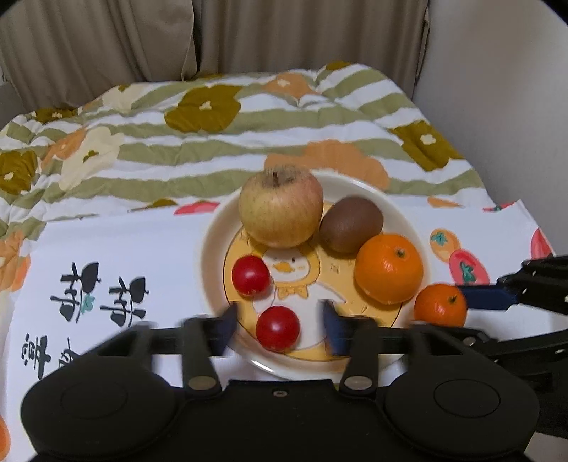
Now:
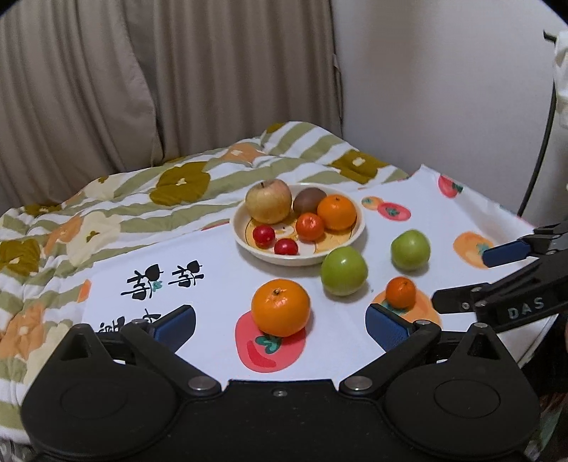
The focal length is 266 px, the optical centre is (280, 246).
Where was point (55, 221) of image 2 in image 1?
[63, 130]
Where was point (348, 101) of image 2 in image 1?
[430, 62]
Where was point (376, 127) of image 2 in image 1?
[455, 103]
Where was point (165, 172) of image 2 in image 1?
[191, 91]
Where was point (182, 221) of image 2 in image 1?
[190, 157]
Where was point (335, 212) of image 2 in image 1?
[387, 279]
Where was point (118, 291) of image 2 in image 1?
[49, 291]
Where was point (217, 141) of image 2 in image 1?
[266, 63]
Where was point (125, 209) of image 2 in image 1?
[133, 128]
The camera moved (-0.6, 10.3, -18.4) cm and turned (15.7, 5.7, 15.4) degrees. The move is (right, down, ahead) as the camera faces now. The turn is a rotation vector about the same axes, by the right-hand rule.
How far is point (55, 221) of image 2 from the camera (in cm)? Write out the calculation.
Same point in image 1: (63, 130)
Lens distortion: too large to triangulate
Depth ≈ 90.3 cm
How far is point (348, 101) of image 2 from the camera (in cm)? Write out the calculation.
Same point in image 1: (430, 62)
Lens distortion: too large to triangulate
Depth ≈ 129.9 cm
